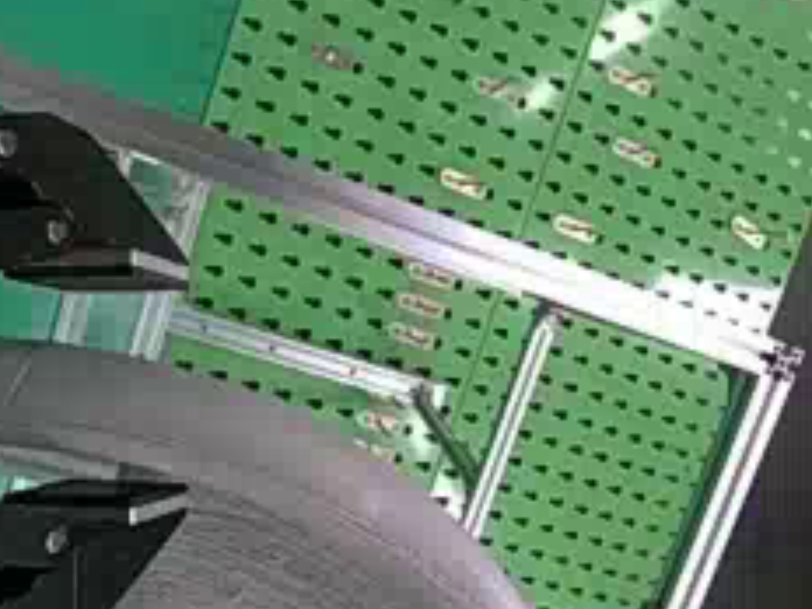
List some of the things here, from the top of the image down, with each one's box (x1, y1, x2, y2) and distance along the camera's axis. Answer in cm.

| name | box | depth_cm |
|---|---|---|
| aluminum profile frame | [168, 304, 448, 406] | 113.1 |
| aluminum profile frame | [462, 312, 560, 539] | 77.5 |

